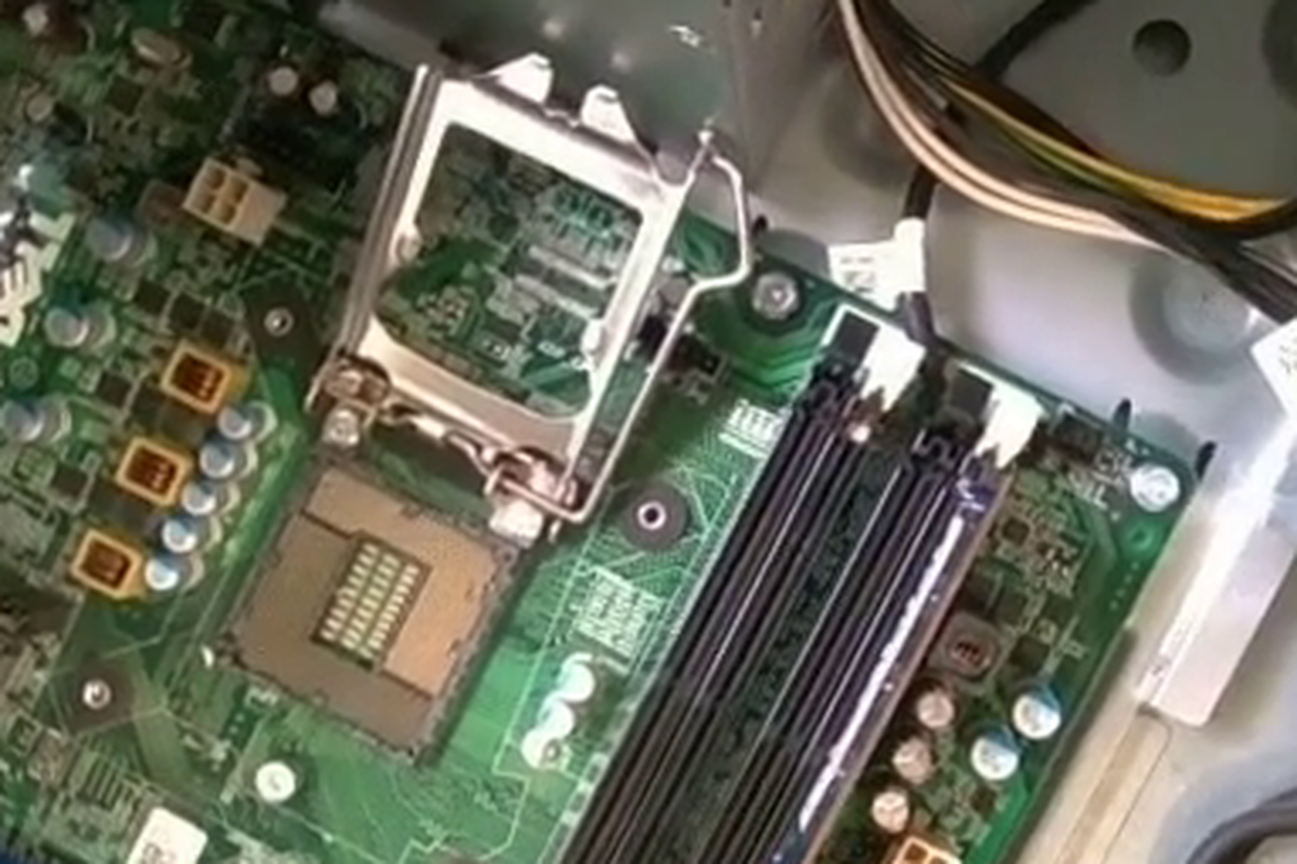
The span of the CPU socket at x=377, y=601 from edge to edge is 4 centimeters.
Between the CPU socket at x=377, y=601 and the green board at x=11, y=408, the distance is 7 centimeters.
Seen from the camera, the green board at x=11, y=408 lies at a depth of 23 centimeters.
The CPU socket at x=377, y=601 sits 24 centimeters from the camera.
